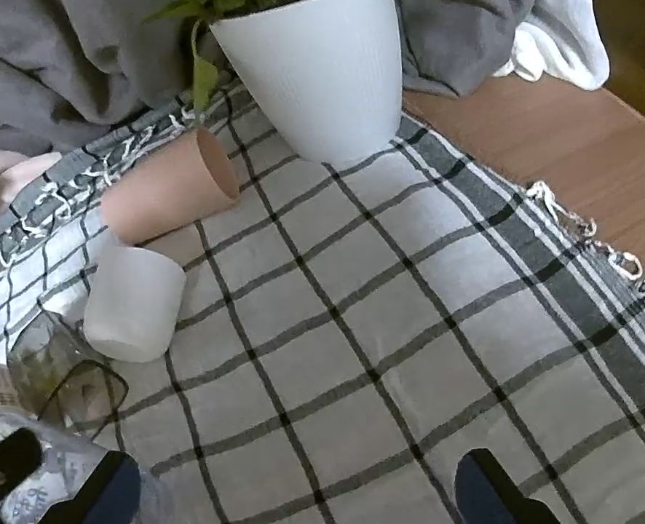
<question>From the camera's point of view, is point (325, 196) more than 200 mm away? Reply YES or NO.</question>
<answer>YES.</answer>
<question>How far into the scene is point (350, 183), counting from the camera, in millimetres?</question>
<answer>Somewhere near 355 mm.</answer>
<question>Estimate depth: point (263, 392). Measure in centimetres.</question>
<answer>Approximately 26.7 cm.</answer>
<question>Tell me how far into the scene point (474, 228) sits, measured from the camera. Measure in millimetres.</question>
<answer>About 297 mm from the camera.</answer>
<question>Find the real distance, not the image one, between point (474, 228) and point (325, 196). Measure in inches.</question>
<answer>Somewhere around 4.7 in.</answer>
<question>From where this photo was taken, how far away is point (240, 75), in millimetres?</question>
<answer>That's 317 mm.</answer>
